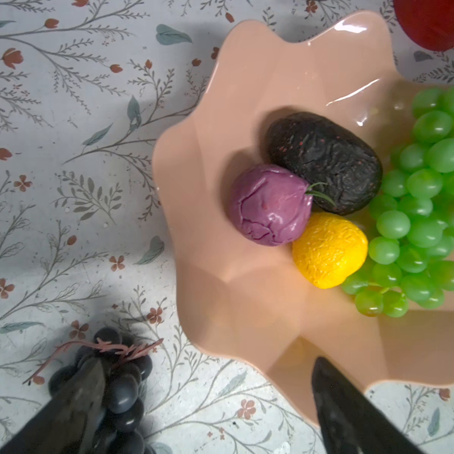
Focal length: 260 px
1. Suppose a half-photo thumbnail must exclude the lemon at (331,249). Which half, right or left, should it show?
left
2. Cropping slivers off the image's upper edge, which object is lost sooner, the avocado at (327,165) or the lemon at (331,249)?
the avocado
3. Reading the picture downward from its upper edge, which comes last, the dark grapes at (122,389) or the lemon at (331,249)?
the dark grapes
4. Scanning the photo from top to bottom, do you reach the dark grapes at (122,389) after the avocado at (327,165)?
yes
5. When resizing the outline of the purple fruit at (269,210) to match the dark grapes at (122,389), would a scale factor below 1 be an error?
no
